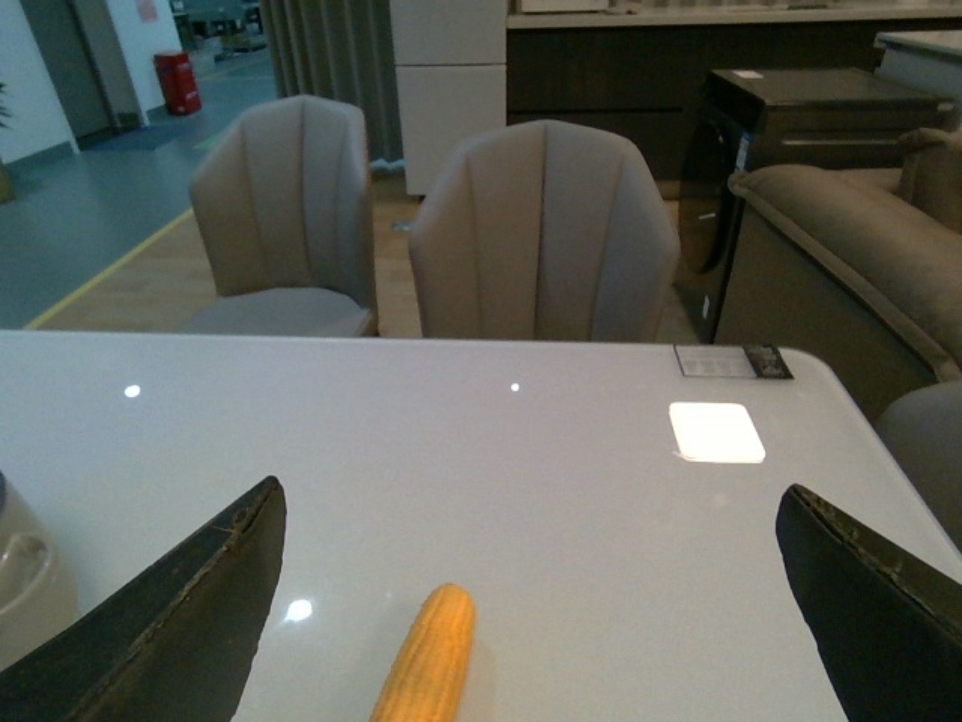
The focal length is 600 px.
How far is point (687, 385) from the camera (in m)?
0.739
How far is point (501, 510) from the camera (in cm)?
56.4
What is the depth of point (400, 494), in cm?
58.5
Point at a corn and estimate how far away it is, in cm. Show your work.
Position in the image: (429, 655)
Opposite edges: (401, 648), (466, 674)
Span in the image = sqrt((466 - 401)^2 + (674 - 648)^2) = 70 px
Physical span ≈ 4.6 cm
Depth = focal length * physical span / span in the image = 600 * 4.6 / 70 = 39.4 cm
